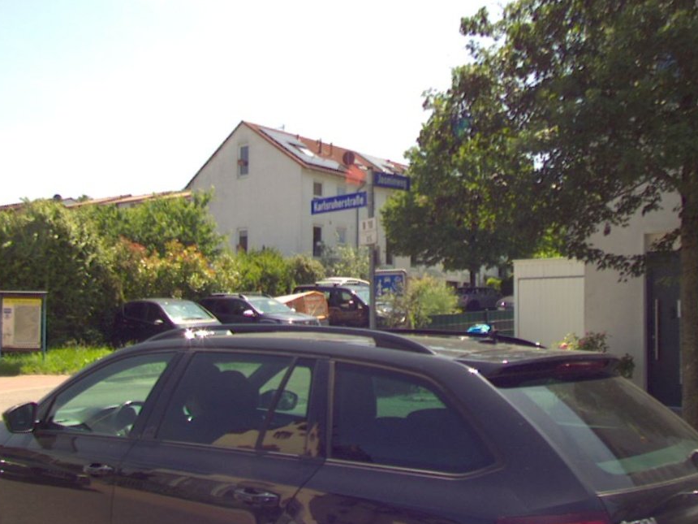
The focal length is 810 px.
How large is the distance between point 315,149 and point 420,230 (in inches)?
574

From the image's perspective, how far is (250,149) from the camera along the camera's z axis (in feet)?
175

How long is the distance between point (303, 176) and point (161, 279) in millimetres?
27685

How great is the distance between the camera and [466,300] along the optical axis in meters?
43.9

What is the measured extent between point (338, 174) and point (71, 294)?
111 ft

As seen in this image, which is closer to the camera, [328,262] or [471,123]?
[471,123]

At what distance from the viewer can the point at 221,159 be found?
5519 cm

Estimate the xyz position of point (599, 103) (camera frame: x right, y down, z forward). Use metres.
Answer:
(1.89, -1.16, 6.28)

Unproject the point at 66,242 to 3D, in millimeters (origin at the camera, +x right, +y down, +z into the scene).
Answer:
(-7322, -474, 20680)

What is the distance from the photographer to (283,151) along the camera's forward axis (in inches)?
2054

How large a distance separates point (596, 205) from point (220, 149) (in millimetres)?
48764

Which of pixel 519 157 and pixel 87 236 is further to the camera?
pixel 87 236

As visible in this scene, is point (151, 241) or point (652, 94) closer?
point (652, 94)

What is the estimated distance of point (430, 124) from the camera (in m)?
8.43

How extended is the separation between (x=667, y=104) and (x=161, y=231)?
83.9 ft

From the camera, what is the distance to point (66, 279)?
2088cm

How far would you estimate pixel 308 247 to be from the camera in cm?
5075

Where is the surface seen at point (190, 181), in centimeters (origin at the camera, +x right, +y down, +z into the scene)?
(-1110, -544, 5640)

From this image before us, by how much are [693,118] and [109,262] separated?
60.4ft

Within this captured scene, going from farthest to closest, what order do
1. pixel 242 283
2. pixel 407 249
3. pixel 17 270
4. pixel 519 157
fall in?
pixel 407 249
pixel 242 283
pixel 17 270
pixel 519 157

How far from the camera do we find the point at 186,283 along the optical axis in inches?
953

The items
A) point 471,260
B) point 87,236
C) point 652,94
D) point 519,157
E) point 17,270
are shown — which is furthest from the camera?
point 471,260

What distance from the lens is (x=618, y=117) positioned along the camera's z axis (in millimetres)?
6854
